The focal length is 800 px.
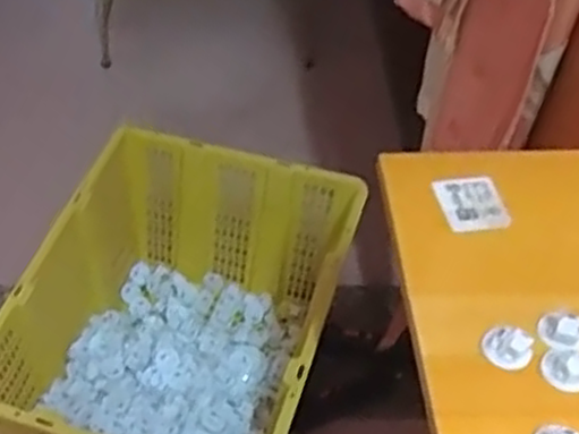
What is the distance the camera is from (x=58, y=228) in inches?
37.99

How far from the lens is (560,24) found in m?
0.845

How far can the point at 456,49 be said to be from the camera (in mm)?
900

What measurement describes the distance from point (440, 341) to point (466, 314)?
0.127 feet

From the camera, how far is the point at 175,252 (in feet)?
4.025

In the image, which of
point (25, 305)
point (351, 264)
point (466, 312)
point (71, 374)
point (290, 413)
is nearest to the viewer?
point (466, 312)

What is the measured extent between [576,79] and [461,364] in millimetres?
420

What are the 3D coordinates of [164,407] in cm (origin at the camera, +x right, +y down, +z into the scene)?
(-15.4, 23.7, 96.4)

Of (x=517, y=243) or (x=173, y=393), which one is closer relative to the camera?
(x=517, y=243)

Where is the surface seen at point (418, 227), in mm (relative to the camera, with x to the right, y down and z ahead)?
(99, 11, 657)

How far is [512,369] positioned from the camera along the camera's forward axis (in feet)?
1.858

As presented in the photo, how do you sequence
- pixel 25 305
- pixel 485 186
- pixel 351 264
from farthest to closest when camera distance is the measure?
pixel 351 264
pixel 25 305
pixel 485 186

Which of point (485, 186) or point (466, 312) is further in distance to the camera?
point (485, 186)

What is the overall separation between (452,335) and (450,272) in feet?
0.205

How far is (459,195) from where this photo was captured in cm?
68.9

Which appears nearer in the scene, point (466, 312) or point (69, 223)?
point (466, 312)

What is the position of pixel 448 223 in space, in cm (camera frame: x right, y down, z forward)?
(12.3, 0.8, 66.4)

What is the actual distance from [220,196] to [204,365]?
0.258 meters

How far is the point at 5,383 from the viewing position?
87.8 cm

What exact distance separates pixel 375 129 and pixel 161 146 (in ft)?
1.988

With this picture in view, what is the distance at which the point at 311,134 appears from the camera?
5.457 ft

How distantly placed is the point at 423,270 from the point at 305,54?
1.061 metres

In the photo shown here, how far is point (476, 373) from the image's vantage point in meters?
0.563
